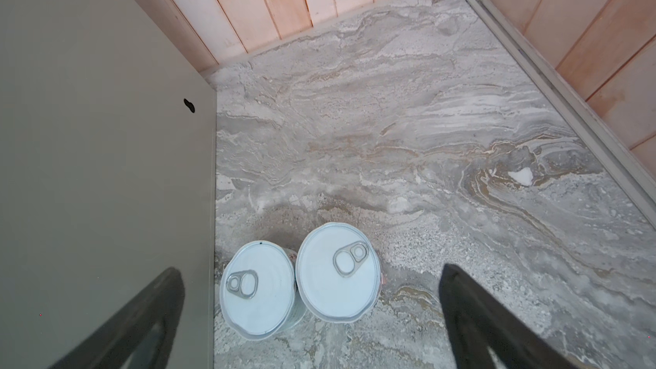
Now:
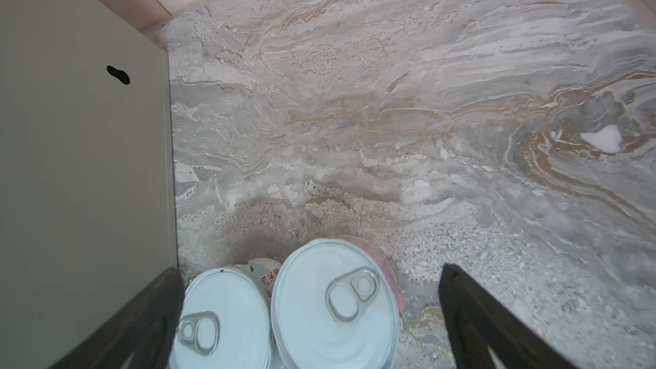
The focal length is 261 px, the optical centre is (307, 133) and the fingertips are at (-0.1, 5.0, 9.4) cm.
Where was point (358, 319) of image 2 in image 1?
[353, 274]
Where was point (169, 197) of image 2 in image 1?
[211, 200]
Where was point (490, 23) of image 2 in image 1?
[452, 94]
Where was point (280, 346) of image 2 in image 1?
[300, 291]
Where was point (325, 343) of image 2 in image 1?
[331, 289]
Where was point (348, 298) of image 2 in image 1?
[348, 260]
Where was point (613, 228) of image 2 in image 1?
[526, 235]
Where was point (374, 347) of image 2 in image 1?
[362, 291]
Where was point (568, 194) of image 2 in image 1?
[498, 211]
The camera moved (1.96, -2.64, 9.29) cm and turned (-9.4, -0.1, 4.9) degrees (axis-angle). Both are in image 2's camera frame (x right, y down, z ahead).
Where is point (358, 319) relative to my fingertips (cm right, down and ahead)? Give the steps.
Match in image 1: (353, 274)
Lens distortion: small
Without the rotation = (353, 274) rotated by (9.4, 0.1, -4.9) degrees = (360, 219)
Disparity in y = 219 − 319 = -100 px
Pixels from centre = 219 − 133 = 86 px
Depth = (focal length × move down − pixels from centre × move ahead) / disparity = (261 × (-2.64) − 86 × 9.29) / (-100) = (-689.04 − 798.94) / (-100) = -1487.98 / (-100) = 14.9 cm
Right of the camera ≈ 3.0 cm
Down from the camera ≈ 10.0 cm
Offset = (right, down, depth) − fingertips = (3.0, 10.0, 14.9) − (-0.1, 5.0, 9.4) = (3.1, 5.0, 5.5) cm
Would closing now pinch that exact spot? no
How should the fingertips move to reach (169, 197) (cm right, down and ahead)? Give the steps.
Match in image 1: (211, 200)
Lens distortion: small
Without the rotation = (211, 200) rotated by (9.4, 0.1, -4.9) degrees = (218, 163)
Disparity in x = 218 − 169 = 49 px
Pixels from centre = 218 − 307 = -89 px
Depth = (focal length × move right − pixels from centre × move ahead) / disparity = (261 × 1.96 − (-89) × 9.29) / 49 = (511.56 − (-826.81)) / 49 = 1338.37 / 49 = 27.3 cm
Right of the camera ≈ -14.3 cm
Down from the camera ≈ 6.2 cm
Offset = (right, down, depth) − fingertips = (-14.3, 6.2, 27.3) − (-0.1, 5.0, 9.4) = (-14.2, 1.2, 17.9) cm
Would closing now pinch that exact spot? no
